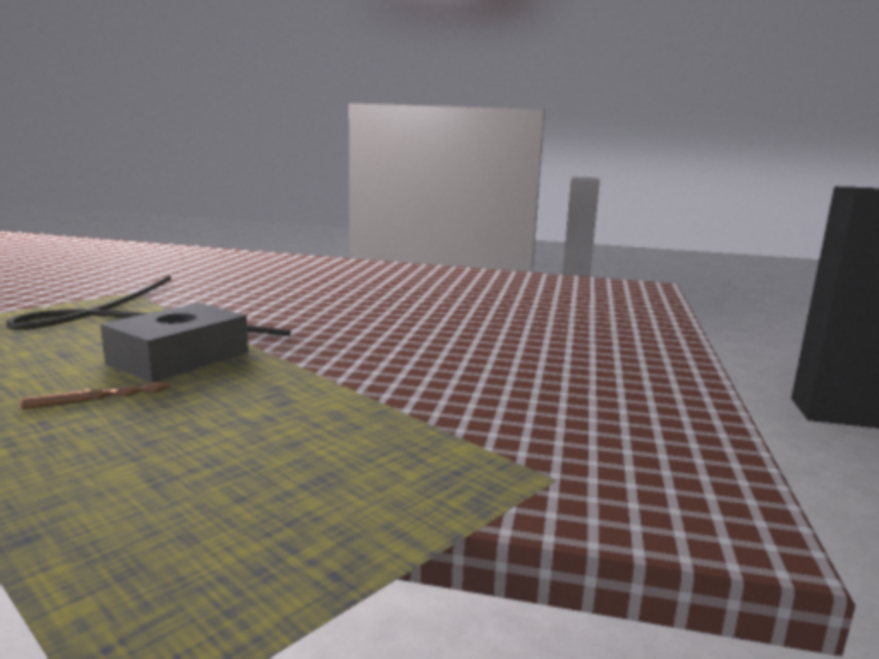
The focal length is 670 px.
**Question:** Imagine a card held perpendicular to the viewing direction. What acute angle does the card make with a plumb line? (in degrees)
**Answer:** 17

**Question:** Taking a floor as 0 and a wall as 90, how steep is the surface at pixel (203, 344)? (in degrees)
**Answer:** 90

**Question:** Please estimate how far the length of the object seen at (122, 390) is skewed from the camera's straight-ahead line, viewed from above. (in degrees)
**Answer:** 64

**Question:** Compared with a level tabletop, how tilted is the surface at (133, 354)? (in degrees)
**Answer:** 90

